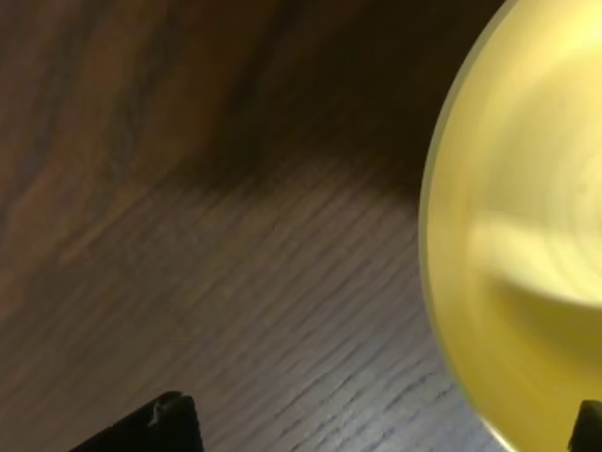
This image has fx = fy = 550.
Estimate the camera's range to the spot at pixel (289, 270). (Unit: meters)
0.150 meters
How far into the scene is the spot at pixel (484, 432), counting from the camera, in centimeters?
14.7 centimeters
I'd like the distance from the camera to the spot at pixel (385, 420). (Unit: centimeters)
15.2 centimeters
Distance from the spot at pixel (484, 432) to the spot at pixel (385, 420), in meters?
0.028 meters
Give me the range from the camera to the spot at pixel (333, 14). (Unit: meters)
0.137 meters
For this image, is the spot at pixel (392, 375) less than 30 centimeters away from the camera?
yes
